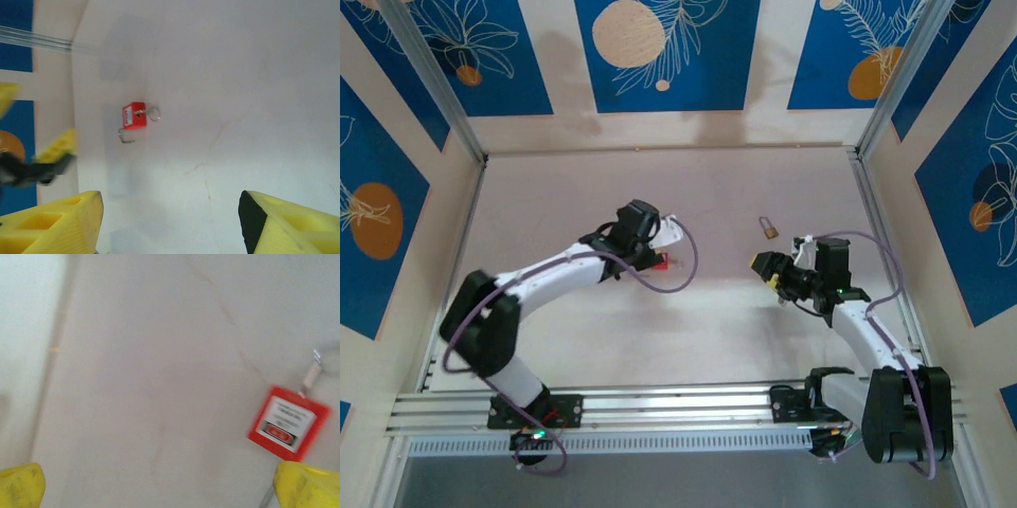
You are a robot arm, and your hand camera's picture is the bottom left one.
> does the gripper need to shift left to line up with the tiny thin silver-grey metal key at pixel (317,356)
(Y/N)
N
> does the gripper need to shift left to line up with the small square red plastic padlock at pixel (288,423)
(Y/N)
N
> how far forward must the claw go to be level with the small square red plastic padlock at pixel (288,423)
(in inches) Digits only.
2.5
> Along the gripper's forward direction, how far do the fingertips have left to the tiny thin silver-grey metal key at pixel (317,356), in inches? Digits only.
3.6
